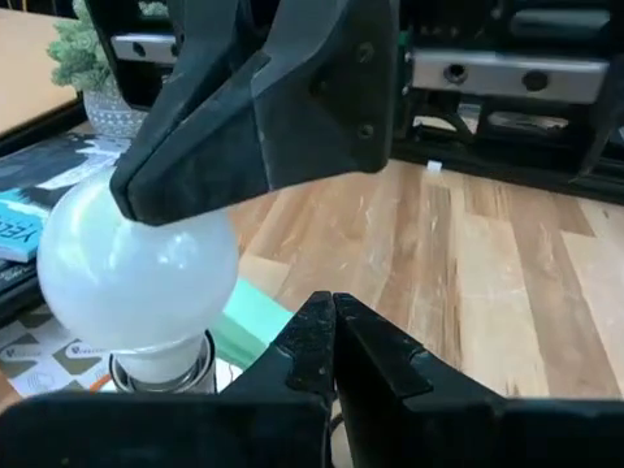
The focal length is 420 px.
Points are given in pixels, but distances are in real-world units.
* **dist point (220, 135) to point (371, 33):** 2 in.
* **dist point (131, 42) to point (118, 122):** 12 in.
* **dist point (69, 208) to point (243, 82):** 2 in.
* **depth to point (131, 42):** 6 in.
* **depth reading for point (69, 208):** 4 in.
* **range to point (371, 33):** 4 in.
